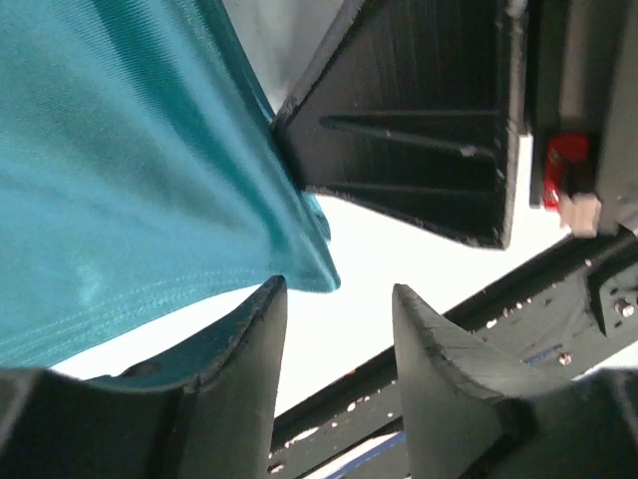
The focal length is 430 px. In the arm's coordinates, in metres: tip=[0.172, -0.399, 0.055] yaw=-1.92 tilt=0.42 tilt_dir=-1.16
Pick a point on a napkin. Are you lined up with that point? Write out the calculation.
Napkin: at (67, 150)
Going straight down, the gripper lands at: (309, 234)
Offset right in the image: about -0.078 m
Offset up in the image: about 0.045 m
Image right, in the arm's axes = (cos(yaw), sin(yaw)) = (cos(-1.92), sin(-1.92)) = (-0.342, -0.940)
Image up, in the arm's axes = (-sin(yaw), cos(yaw)) = (0.940, -0.342)
Move = offset right * image right + offset up * image up = -0.078 * (-0.342, -0.940) + 0.045 * (0.940, -0.342) = (0.069, 0.058) m
New position = tip + move = (0.172, -0.399) + (0.069, 0.058) = (0.241, -0.341) m
Length of the move = sqrt(0.069^2 + 0.058^2) = 0.090 m
Lined up (within 0.02 m)? 0.090 >= 0.02, so no
